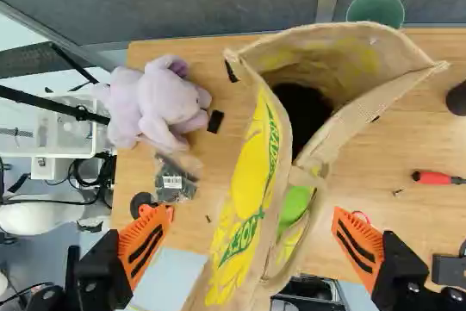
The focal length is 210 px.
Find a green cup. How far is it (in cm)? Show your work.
Position in the image: (375, 9)
Opposite edges: (351, 3), (404, 11)
Apparent size = √((404 - 351)² + (11 - 3)²) = 54 px
Physical size ≈ 9.6 cm
Depth = focal length · physical size / apparent size = 210 · 9.6 / 54 = 37.3 cm
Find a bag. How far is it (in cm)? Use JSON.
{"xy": [245, 202], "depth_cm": 40.0}
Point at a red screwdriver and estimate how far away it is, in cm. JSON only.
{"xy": [435, 177], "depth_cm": 43.6}
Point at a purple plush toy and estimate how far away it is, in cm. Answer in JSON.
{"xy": [157, 101], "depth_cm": 42.7}
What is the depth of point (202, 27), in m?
0.59
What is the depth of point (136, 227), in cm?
14.6
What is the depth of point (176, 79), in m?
0.44
